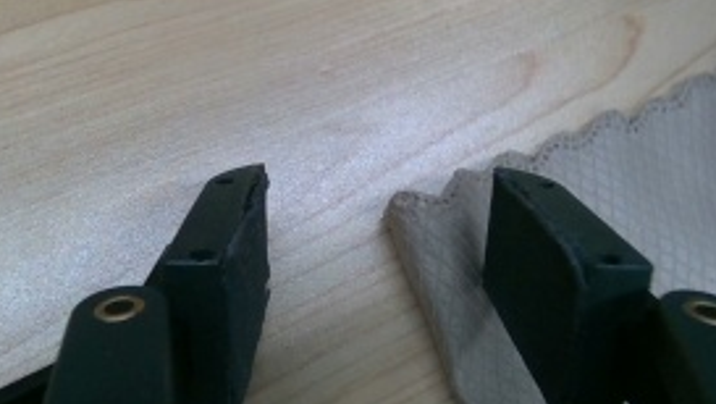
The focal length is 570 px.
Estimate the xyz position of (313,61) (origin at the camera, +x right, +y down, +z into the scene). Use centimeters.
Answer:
(-1.0, -3.2, 12.9)

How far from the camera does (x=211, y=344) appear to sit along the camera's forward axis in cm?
7.3

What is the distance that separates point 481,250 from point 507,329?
0.055ft

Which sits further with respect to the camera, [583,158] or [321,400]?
[583,158]

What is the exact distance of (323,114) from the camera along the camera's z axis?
4.90 inches

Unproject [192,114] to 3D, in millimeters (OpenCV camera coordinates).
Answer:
(-35, -19, 119)

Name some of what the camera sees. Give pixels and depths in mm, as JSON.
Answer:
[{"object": "cloth", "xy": [712, 192], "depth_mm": 134}]

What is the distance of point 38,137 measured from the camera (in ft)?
0.366

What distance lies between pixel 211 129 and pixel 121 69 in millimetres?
25

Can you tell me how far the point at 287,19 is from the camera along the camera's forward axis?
0.132 metres

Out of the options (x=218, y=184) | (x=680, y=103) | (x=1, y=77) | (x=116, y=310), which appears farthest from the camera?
(x=680, y=103)

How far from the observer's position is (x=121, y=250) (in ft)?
0.349

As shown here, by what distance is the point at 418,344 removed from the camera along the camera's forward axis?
0.110 meters

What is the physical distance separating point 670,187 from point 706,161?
0.013 metres

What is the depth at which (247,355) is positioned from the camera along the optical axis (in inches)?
3.21

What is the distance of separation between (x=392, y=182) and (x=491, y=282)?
3.4cm

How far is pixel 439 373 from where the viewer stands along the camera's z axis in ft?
0.356

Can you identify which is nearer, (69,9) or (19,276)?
(19,276)
